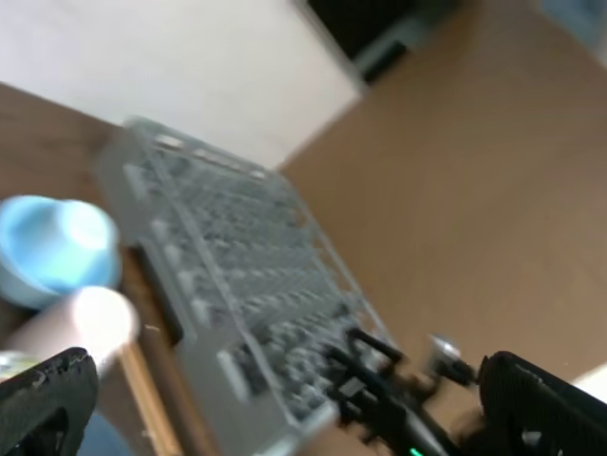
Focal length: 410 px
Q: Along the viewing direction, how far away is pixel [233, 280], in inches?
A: Pixel [233, 280] sits about 23.9 inches away.
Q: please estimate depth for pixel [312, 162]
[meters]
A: Around 1.167 meters.
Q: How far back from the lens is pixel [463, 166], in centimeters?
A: Roughly 100.2 centimeters from the viewpoint.
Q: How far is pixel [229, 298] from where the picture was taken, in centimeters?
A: 47.4 centimeters.
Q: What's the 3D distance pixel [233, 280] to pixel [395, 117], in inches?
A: approx 27.2 inches
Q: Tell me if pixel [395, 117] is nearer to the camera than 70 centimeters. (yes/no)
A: No
